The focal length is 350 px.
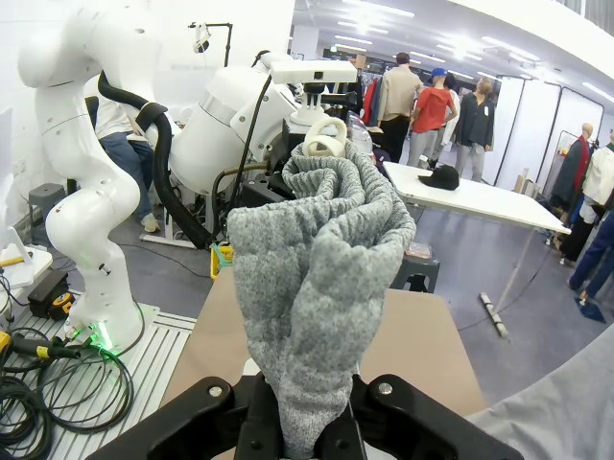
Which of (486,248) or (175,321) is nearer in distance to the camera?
(175,321)

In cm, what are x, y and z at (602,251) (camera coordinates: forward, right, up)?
(233.1, 264.8, -8.1)

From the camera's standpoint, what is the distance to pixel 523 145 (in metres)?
4.617

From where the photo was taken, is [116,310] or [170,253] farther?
[170,253]

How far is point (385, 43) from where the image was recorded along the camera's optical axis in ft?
18.331

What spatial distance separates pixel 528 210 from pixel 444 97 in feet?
6.759

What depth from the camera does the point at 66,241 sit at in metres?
0.519

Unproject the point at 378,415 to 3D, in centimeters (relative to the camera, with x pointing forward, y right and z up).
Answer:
(9.1, 2.0, -5.0)

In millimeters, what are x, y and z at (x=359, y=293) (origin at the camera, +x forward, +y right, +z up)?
(74, 11, -11)

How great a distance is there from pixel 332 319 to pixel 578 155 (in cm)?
429.8

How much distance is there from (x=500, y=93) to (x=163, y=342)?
256.79 inches

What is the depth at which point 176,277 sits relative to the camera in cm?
218.4

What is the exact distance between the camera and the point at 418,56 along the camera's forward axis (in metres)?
5.648

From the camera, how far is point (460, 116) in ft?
12.486

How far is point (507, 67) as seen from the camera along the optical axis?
5.037m

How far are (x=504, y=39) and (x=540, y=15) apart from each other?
1011 millimetres

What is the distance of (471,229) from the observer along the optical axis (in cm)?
363.4

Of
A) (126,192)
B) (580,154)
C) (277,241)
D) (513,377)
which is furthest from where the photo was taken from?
(580,154)

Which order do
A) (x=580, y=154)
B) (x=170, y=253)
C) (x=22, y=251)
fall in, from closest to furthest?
(x=22, y=251) < (x=170, y=253) < (x=580, y=154)

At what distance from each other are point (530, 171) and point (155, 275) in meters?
5.032

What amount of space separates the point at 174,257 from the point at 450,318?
205.1cm

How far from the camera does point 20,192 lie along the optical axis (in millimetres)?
2070

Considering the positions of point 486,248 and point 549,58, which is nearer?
point 486,248
